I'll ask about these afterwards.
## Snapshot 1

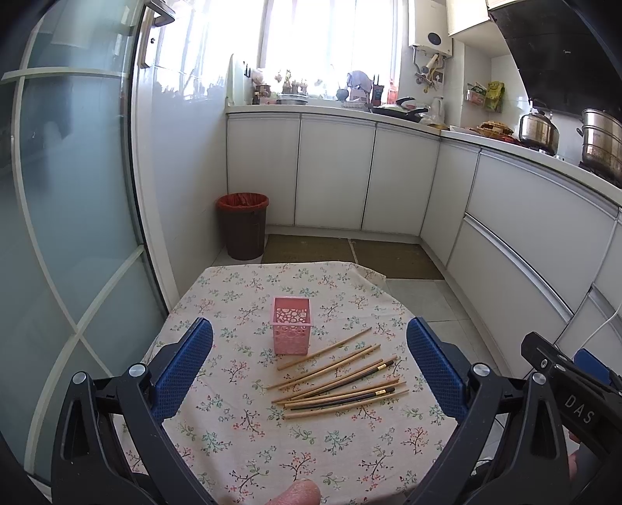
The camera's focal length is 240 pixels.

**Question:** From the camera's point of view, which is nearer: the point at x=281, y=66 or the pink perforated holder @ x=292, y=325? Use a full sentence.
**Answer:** Weighing the point at x=281, y=66 against the pink perforated holder @ x=292, y=325 for camera distance, the nearer is the pink perforated holder @ x=292, y=325.

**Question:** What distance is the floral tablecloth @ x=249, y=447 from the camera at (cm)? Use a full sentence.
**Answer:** The distance from the camera to the floral tablecloth @ x=249, y=447 is 27.6 cm.

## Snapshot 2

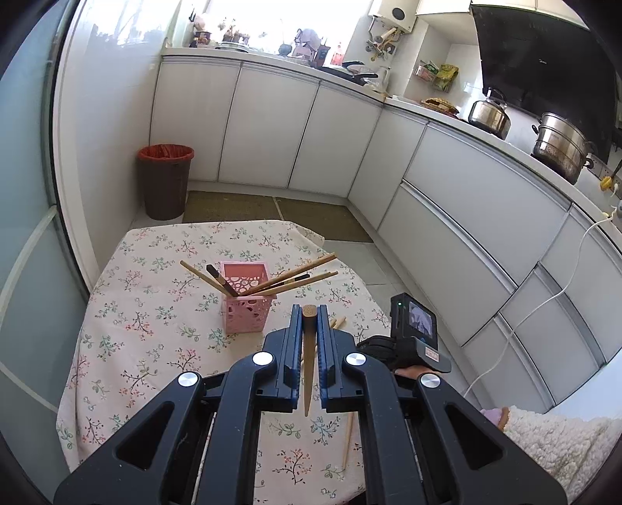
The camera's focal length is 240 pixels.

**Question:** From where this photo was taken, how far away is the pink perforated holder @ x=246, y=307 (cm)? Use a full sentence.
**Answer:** The distance from the camera to the pink perforated holder @ x=246, y=307 is 33.6 cm.

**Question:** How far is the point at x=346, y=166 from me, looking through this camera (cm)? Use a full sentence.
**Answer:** The camera is separated from the point at x=346, y=166 by 134.5 cm.

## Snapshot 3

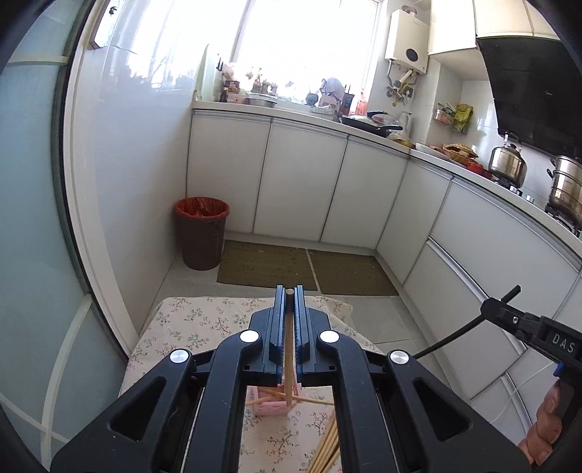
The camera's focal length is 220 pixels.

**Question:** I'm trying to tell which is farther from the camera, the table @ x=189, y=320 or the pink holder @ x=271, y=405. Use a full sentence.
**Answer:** Of the table @ x=189, y=320 and the pink holder @ x=271, y=405, the more distant from the viewpoint is the table.

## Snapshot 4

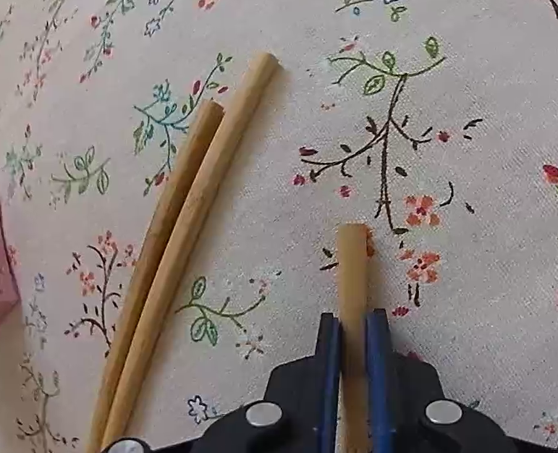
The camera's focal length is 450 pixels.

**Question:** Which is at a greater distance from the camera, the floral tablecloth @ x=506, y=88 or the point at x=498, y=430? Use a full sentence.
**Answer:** When the floral tablecloth @ x=506, y=88 and the point at x=498, y=430 are compared by camera distance, the farther is the floral tablecloth @ x=506, y=88.

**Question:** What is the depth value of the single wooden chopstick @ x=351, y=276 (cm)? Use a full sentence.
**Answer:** The z-distance from the camera to the single wooden chopstick @ x=351, y=276 is 12.1 cm.

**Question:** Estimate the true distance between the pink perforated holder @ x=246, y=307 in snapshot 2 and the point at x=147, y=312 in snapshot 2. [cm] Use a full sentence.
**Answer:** The direct distance between the pink perforated holder @ x=246, y=307 in snapshot 2 and the point at x=147, y=312 in snapshot 2 works out to 19.2 cm.

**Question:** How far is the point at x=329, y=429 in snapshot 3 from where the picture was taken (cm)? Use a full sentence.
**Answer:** The distance between the lens and the point at x=329, y=429 in snapshot 3 is 31.1 cm.

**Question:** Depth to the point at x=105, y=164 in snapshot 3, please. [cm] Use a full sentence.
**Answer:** The point at x=105, y=164 in snapshot 3 sits 37.4 cm from the camera.

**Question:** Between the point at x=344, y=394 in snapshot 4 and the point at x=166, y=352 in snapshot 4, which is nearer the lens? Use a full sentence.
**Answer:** From the camera's viewpoint, the closer of the point at x=166, y=352 in snapshot 4 and the point at x=344, y=394 in snapshot 4 is the point at x=344, y=394 in snapshot 4.

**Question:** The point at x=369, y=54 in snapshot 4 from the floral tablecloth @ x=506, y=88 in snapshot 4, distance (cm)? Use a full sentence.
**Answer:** The point at x=369, y=54 in snapshot 4 and the floral tablecloth @ x=506, y=88 in snapshot 4 are 4.4 cm apart.

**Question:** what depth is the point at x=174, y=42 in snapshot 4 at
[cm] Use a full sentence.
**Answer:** The scene depth at the point at x=174, y=42 in snapshot 4 is 16.9 cm.

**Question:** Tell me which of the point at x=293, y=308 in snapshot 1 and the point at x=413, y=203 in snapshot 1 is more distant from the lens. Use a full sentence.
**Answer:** When the point at x=293, y=308 in snapshot 1 and the point at x=413, y=203 in snapshot 1 are compared by camera distance, the farther is the point at x=413, y=203 in snapshot 1.

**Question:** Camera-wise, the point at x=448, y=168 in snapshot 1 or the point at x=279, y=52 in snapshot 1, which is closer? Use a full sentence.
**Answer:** Of the point at x=448, y=168 in snapshot 1 and the point at x=279, y=52 in snapshot 1, nearest the camera position is the point at x=448, y=168 in snapshot 1.

